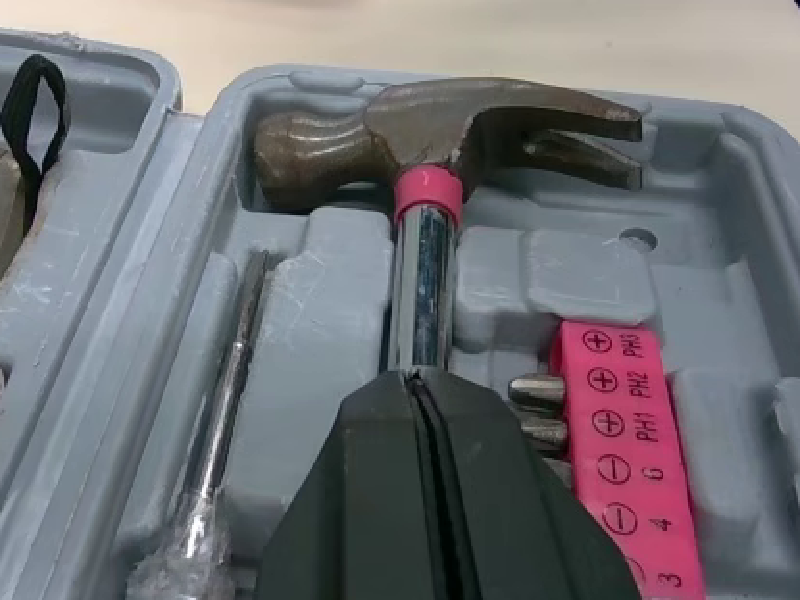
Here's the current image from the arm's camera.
Q: Grasp planning: width of the pink bit holder at x=614, y=447? Reply in plain English.
A: My estimate is 16 millimeters.
Q: distance the hammer at x=443, y=139 and the pink bit holder at x=614, y=447
Reply in plain English.
A: ~64 millimeters
Q: The hammer at x=443, y=139 or the pink bit holder at x=614, y=447, farther from camera? Reply in plain English.
A: Looks like the hammer.
